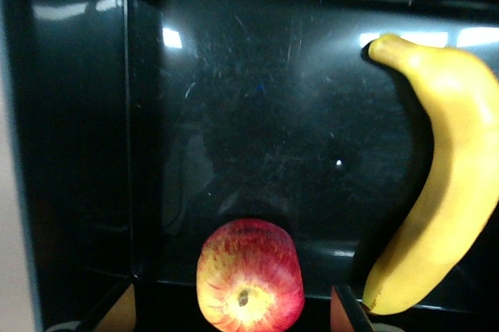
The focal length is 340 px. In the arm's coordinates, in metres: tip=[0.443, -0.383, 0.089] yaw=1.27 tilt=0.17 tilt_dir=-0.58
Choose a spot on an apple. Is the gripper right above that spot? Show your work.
Apple: at (249, 278)
Going straight down, the gripper lands at: (238, 274)
Error right in the image ~ 0.006 m
Error up in the image ~ -0.002 m
Image right, in the arm's axes = (cos(yaw), sin(yaw)) = (cos(1.27), sin(1.27)) = (0.296, 0.955)
Image up, in the arm's axes = (-sin(yaw), cos(yaw)) = (-0.955, 0.296)
Move = error right * image right + error up * image up = 0.006 * (0.296, 0.955) + (-0.002) * (-0.955, 0.296) = (0.004, 0.005) m
Goal = tip + move = (0.443, -0.383) + (0.004, 0.005) = (0.447, -0.378) m
Distance to move = sqrt(0.004**2 + 0.005**2) = 0.006 m
Lined up (within 0.02 m)? 0.006 < 0.02, so yes
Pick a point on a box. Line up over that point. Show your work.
Box: at (260, 124)
Going straight down, the gripper lands at: (238, 274)
Error right in the image ~ 0.012 m
Error up in the image ~ 0.080 m
Image right, in the arm's axes = (cos(yaw), sin(yaw)) = (cos(1.27), sin(1.27)) = (0.296, 0.955)
Image up, in the arm's axes = (-sin(yaw), cos(yaw)) = (-0.955, 0.296)
Move = error right * image right + error up * image up = 0.012 * (0.296, 0.955) + 0.080 * (-0.955, 0.296) = (-0.073, 0.035) m
Goal = tip + move = (0.443, -0.383) + (-0.073, 0.035) = (0.370, -0.348) m
Distance to move = sqrt((-0.073)**2 + 0.035**2) = 0.081 m
Lined up to begin with (within 0.02 m)? 0.081 >= 0.02, so no
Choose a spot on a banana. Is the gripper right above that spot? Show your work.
Banana: at (446, 186)
Going straight down, the gripper lands at: (238, 274)
Error right in the image ~ 0.126 m
Error up in the image ~ 0.044 m
Image right, in the arm's axes = (cos(yaw), sin(yaw)) = (cos(1.27), sin(1.27)) = (0.296, 0.955)
Image up, in the arm's axes = (-sin(yaw), cos(yaw)) = (-0.955, 0.296)
Move = error right * image right + error up * image up = 0.126 * (0.296, 0.955) + 0.044 * (-0.955, 0.296) = (-0.005, 0.133) m
Goal = tip + move = (0.443, -0.383) + (-0.005, 0.133) = (0.438, -0.250) m
Distance to move = sqrt((-0.005)**2 + 0.133**2) = 0.133 m
Lined up (within 0.02 m)? 0.133 >= 0.02, so no
